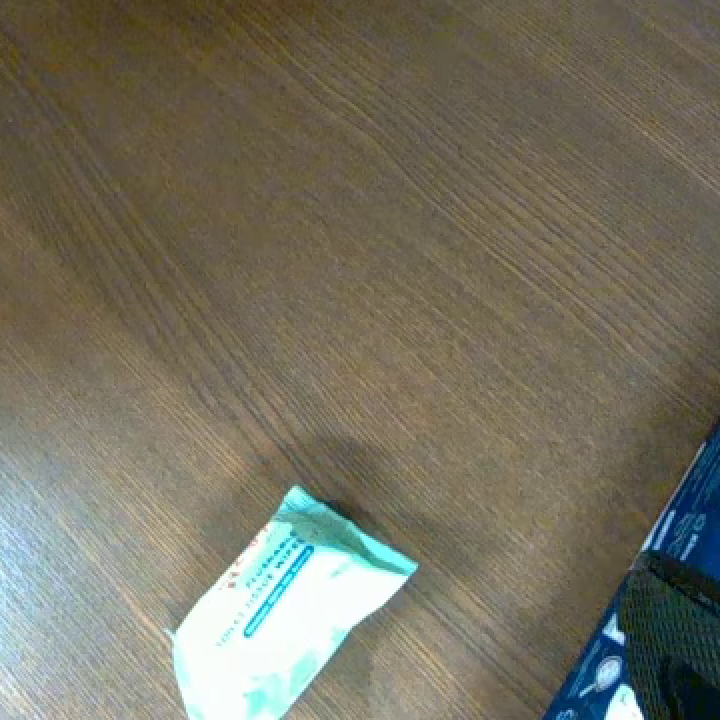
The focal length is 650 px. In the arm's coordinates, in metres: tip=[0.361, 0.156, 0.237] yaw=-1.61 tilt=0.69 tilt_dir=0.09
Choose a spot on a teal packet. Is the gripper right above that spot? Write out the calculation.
Teal packet: at (313, 577)
Where the gripper would land: (353, 537)
Offset right in the image ≈ -0.018 m
Offset up in the image ≈ -0.017 m
Image right, in the arm's axes = (cos(yaw), sin(yaw)) = (cos(-1.61), sin(-1.61)) = (-0.039, -0.999)
Image up, in the arm's axes = (-sin(yaw), cos(yaw)) = (0.999, -0.039)
Move = offset right · image right + offset up · image up = -0.018 · (-0.039, -0.999) + (-0.017) · (0.999, -0.039) = (-0.016, 0.019) m
New position = tip + move = (0.361, 0.156) + (-0.016, 0.019) = (0.345, 0.175) m
Length of the move = √((-0.016)² + 0.019²) = 0.025 m
Lined up (within 0.02 m)? 0.025 ≥ 0.02, so no
